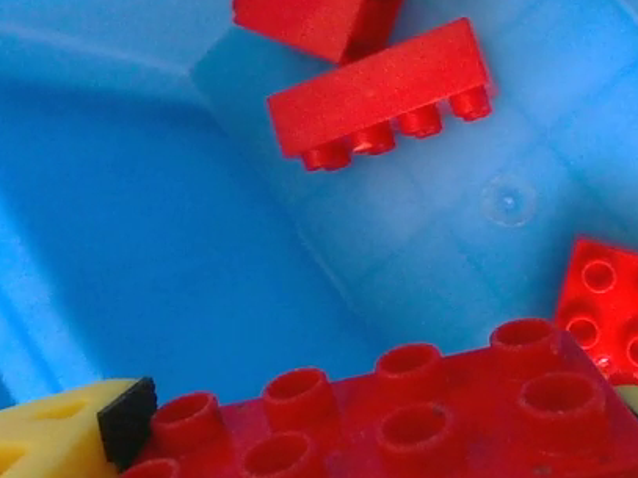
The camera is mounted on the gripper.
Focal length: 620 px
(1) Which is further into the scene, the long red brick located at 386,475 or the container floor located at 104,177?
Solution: Of the long red brick located at 386,475 and the container floor located at 104,177, the one with the larger depth is the container floor.
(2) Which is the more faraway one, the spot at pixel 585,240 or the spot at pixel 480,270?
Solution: Given the spot at pixel 585,240 and the spot at pixel 480,270, the farther one from the lens is the spot at pixel 480,270.
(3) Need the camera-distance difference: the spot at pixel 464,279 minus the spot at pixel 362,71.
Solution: How much farther the spot at pixel 464,279 is than the spot at pixel 362,71 from the camera: 29 mm.
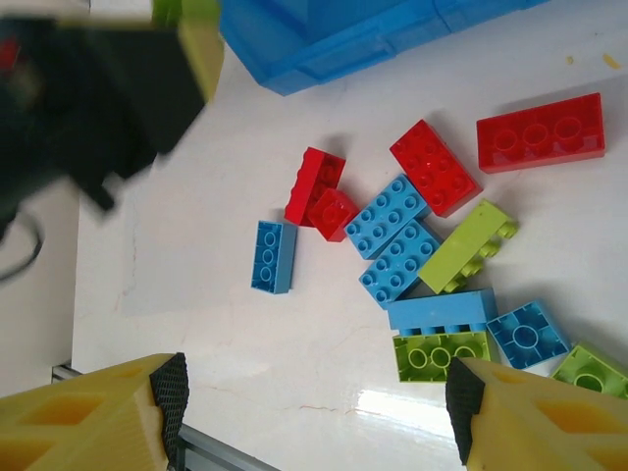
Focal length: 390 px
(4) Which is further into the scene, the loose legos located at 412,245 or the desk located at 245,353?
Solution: Of the loose legos located at 412,245 and the desk located at 245,353, the one with the larger depth is the desk.
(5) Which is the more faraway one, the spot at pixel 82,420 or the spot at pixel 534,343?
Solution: Given the spot at pixel 82,420 and the spot at pixel 534,343, the farther one from the lens is the spot at pixel 534,343.
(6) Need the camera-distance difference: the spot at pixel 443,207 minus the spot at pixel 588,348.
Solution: How much farther the spot at pixel 443,207 is than the spot at pixel 588,348 from the camera: 53 mm.
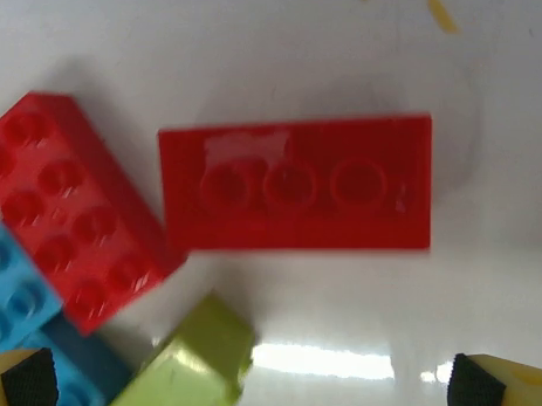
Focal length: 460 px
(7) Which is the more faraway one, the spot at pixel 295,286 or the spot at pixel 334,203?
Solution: Given the spot at pixel 295,286 and the spot at pixel 334,203, the farther one from the lens is the spot at pixel 295,286.
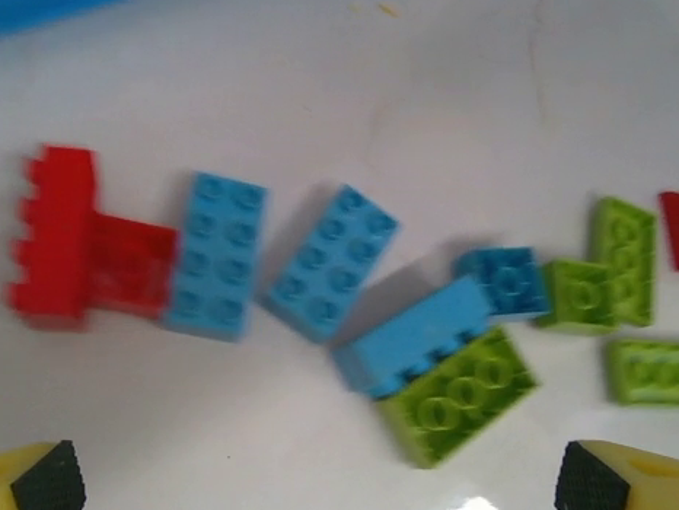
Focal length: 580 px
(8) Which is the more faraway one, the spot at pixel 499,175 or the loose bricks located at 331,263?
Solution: Given the spot at pixel 499,175 and the loose bricks located at 331,263, the farther one from the lens is the spot at pixel 499,175.
